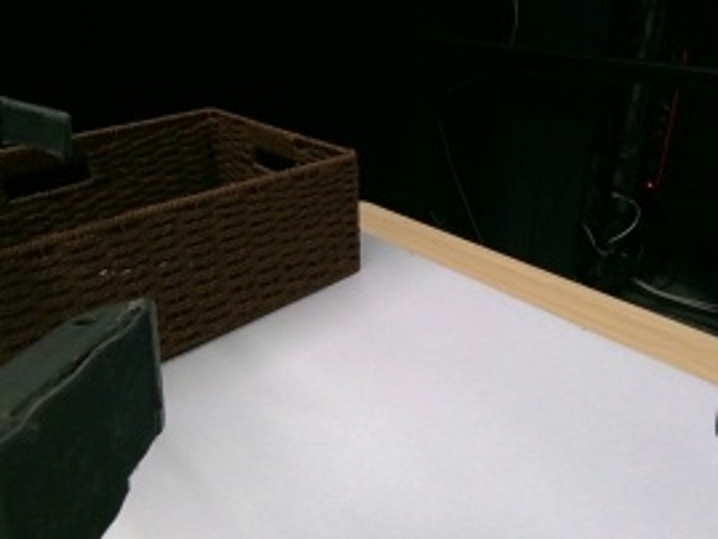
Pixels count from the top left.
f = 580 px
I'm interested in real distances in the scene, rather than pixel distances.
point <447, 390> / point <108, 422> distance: 35.4 cm
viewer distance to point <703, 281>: 149.1 cm
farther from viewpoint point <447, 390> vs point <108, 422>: point <447, 390>
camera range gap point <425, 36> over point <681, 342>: 73.3 cm
